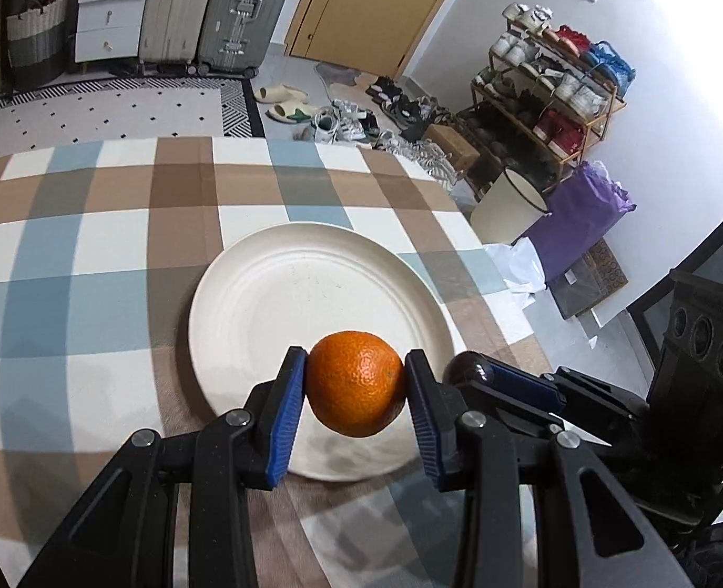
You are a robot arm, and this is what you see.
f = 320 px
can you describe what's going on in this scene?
a black gripper with blue pads is holding an orange over a pale round plate on a table with a checked cloth. behind the table there are shoes on the floor and on a rack, plus a bin, a bag, suitcases and a wooden door.
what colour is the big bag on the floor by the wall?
the bag is purple.
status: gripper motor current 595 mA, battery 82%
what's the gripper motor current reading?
595 mA
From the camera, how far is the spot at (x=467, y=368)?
Roughly 6.0 inches from the viewpoint.
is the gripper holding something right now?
yes, it has a round fruit between its jaws.
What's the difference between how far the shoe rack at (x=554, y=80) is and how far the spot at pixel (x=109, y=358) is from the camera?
Around 31.5 inches, I think.
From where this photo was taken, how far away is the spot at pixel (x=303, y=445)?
7.4 inches, roughly.
